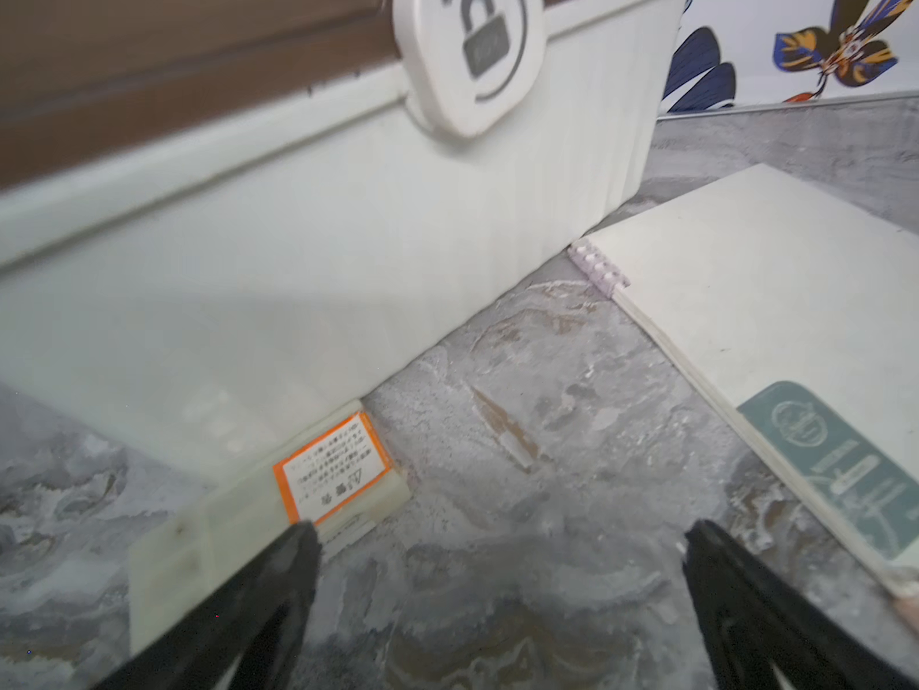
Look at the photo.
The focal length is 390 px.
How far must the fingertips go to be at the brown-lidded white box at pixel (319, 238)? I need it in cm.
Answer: 10.1 cm
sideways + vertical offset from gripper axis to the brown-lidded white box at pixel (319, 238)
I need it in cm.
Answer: 6.0 cm to the left, 5.5 cm up
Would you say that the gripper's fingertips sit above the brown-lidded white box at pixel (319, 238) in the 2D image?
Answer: no
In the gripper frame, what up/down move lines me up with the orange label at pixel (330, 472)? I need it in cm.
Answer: 3.4 cm down
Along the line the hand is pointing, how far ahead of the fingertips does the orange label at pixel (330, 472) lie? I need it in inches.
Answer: 2.1 in
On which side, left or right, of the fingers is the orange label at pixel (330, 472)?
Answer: left
